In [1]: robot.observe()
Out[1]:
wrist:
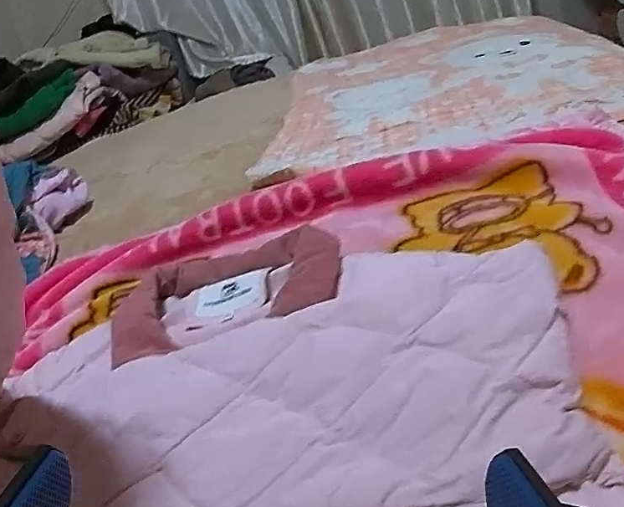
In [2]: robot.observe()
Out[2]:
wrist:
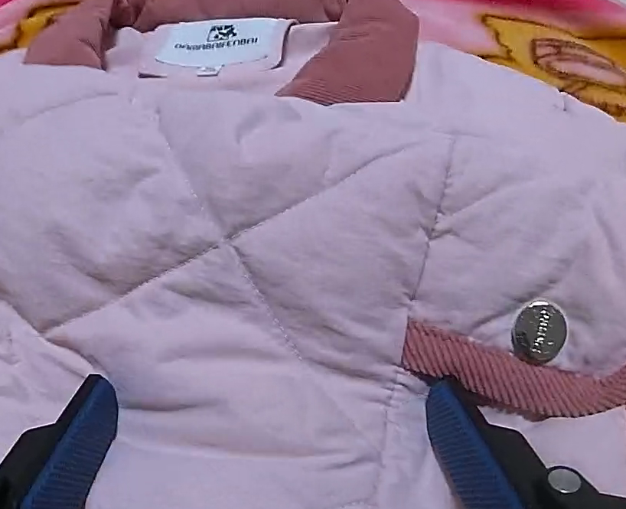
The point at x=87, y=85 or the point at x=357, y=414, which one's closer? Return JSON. {"estimate": "point at x=357, y=414"}
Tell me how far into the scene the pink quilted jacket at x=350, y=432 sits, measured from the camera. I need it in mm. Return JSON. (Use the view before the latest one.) {"estimate_mm": 268}
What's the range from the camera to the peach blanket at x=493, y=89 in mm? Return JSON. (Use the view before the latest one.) {"estimate_mm": 840}
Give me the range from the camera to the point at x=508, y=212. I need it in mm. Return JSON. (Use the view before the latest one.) {"estimate_mm": 483}
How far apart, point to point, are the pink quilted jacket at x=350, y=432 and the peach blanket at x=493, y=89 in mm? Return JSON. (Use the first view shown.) {"estimate_mm": 755}
